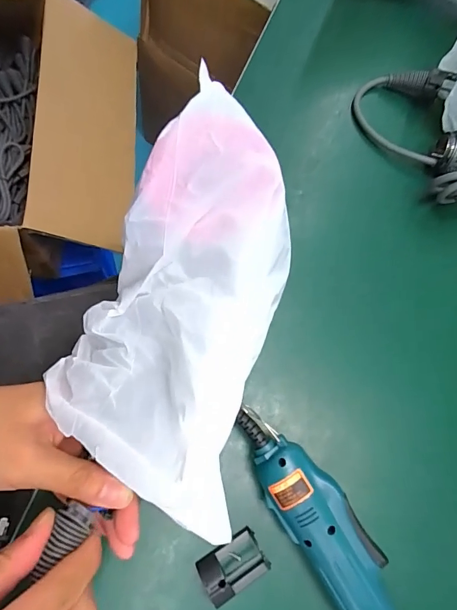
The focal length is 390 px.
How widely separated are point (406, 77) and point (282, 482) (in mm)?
405

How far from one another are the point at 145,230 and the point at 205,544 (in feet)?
0.713

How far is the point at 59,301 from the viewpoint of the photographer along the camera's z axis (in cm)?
52.8

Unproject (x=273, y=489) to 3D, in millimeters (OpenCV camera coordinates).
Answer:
(30, 123, 260)

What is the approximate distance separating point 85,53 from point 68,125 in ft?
0.695

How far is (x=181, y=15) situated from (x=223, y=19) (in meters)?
0.106

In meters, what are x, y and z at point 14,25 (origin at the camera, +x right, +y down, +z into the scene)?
(-0.396, -0.515, 0.717)

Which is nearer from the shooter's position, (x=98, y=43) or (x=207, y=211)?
(x=207, y=211)

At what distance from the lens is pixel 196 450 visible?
0.586 ft

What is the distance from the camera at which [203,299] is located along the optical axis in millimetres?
195

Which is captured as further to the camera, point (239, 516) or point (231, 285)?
point (239, 516)

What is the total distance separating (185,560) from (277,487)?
3.31 inches

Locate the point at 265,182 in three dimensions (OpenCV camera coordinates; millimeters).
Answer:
(21, -68, 217)

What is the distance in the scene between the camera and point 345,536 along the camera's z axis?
0.254 m

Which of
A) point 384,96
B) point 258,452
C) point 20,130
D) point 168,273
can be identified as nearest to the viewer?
point 168,273

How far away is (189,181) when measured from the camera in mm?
216

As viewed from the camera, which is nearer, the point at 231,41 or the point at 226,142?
the point at 226,142

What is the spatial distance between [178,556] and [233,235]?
0.223m

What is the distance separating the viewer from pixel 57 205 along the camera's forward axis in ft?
3.856

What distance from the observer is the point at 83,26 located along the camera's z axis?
0.787 metres

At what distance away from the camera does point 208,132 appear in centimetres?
22.0

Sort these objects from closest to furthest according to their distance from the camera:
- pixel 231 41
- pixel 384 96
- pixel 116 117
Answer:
pixel 384 96 → pixel 231 41 → pixel 116 117

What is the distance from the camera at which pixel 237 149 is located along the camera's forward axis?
0.223 metres
